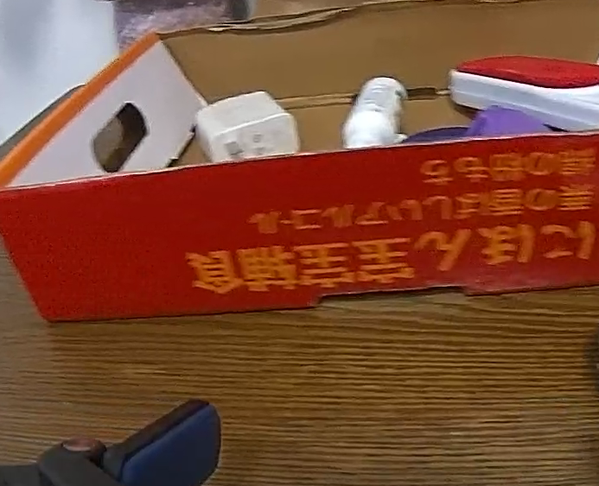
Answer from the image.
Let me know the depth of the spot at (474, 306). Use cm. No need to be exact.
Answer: 24 centimetres
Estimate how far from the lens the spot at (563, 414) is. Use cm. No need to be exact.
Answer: 19 centimetres
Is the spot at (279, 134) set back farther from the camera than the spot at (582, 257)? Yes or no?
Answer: yes
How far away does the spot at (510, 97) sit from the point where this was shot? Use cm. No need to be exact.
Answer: 33 centimetres
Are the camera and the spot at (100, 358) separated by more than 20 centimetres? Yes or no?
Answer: yes
